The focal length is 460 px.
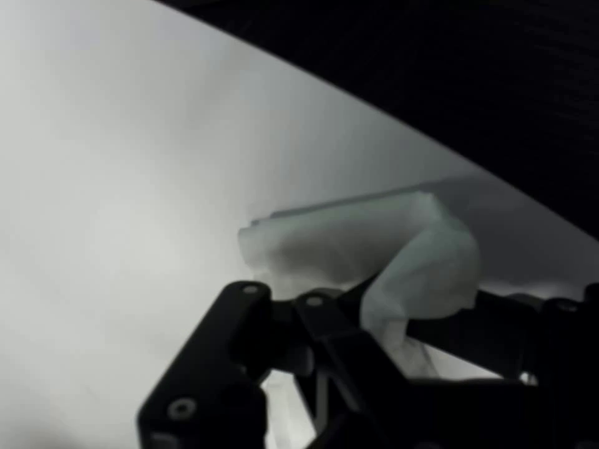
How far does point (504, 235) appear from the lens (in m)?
0.150

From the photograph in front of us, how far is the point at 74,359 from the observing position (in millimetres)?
192

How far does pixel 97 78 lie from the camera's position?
0.156 m

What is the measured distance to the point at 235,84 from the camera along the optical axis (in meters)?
0.149

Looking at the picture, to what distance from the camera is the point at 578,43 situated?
0.440 ft

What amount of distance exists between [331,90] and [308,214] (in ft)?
0.134

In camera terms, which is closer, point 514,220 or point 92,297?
point 514,220

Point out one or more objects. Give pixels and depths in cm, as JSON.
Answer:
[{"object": "white napkin", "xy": [434, 267], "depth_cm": 13.2}, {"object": "table", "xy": [97, 186], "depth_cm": 16.7}]

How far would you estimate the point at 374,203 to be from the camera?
150 mm

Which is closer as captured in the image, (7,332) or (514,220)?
(514,220)

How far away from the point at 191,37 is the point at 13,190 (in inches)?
3.54

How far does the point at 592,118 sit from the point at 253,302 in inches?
4.63

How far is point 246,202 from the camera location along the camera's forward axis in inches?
6.28

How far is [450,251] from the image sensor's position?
13.3 cm

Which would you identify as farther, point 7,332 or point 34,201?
point 7,332

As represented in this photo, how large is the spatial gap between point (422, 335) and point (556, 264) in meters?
0.056

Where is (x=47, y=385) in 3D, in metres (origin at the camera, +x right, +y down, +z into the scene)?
(-0.108, 0.069, 0.199)

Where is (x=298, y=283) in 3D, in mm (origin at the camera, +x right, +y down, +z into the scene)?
(0, 21, 162)
